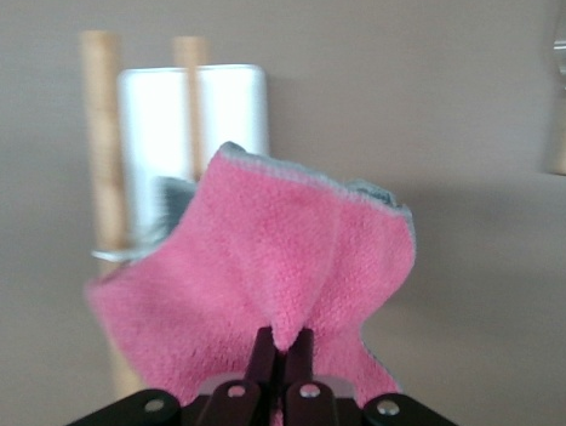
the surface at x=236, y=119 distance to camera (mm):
373
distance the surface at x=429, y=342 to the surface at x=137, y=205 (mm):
267
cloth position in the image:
x=274, y=245
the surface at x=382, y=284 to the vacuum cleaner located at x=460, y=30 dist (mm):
no vacuum cleaner visible
